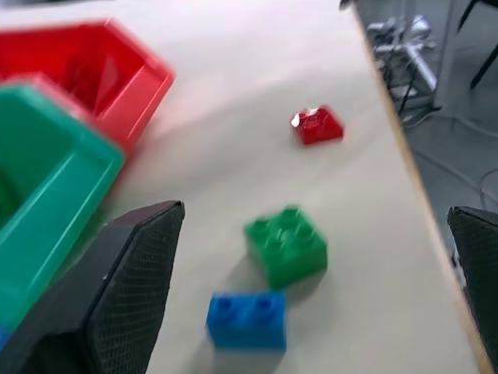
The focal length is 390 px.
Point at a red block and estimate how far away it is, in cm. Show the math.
Pixel: (319, 125)
Edge pixels: (295, 129), (338, 120)
Size in pixels = √((338 − 295)² + (129 − 120)²) = 44 px
Physical size ≈ 3.3 cm
Distance = focal length × physical size ÷ size in pixels = 390 × 3.3 ÷ 44 = 29.2 cm
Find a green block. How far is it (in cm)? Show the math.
Pixel: (285, 242)
Edge pixels: (274, 215), (301, 278)
Size in pixels = √((301 − 274)² + (278 − 215)²) = 69 px
Physical size ≈ 3.6 cm
Distance = focal length × physical size ÷ size in pixels = 390 × 3.6 ÷ 69 = 20.3 cm
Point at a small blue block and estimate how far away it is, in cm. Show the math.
Pixel: (243, 320)
Edge pixels: (206, 321), (284, 321)
Size in pixels = 284 − 206 = 78 px
Physical size ≈ 3.2 cm
Distance = focal length × physical size ÷ size in pixels = 390 × 3.2 ÷ 78 = 16.0 cm
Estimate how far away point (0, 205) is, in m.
0.247
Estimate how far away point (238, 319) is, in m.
0.164
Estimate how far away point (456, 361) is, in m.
0.159
